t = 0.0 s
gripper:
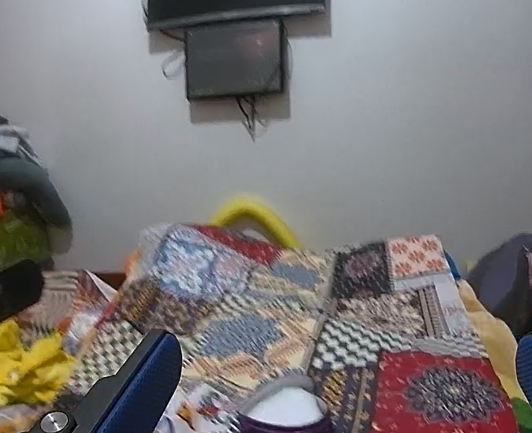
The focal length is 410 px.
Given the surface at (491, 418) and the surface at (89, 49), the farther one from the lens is the surface at (89, 49).
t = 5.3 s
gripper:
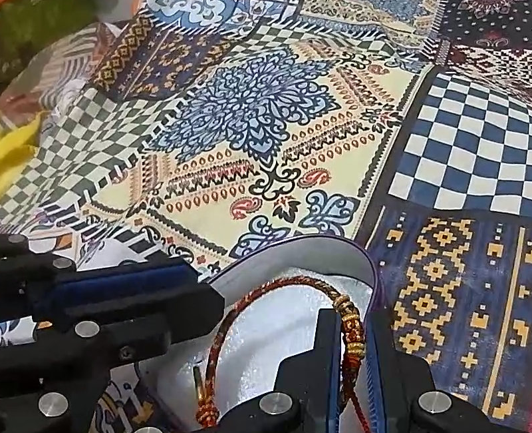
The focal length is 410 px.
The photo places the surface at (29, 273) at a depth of 0.4 ft.
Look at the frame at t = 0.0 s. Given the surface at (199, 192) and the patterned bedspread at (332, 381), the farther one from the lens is the surface at (199, 192).
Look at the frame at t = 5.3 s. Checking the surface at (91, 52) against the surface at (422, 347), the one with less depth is the surface at (422, 347).
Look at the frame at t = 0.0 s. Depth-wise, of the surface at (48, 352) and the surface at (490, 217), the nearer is the surface at (48, 352).
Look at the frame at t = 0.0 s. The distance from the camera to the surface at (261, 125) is 5.3 ft.
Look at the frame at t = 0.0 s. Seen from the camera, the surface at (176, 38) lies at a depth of 5.1 ft.
